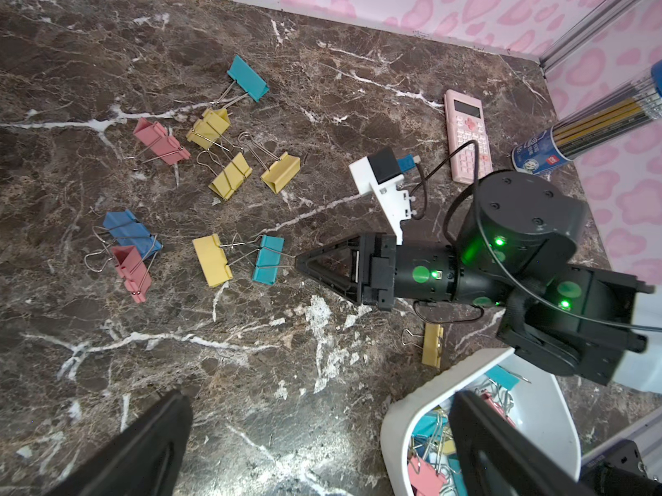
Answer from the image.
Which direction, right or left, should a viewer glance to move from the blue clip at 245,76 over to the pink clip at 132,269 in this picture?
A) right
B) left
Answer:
B
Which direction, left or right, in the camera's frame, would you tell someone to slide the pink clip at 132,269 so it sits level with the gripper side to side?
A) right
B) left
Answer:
A
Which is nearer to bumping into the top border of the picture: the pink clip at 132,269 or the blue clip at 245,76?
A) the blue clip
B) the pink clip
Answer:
A
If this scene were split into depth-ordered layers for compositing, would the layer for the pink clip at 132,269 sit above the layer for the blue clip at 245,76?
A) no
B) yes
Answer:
B
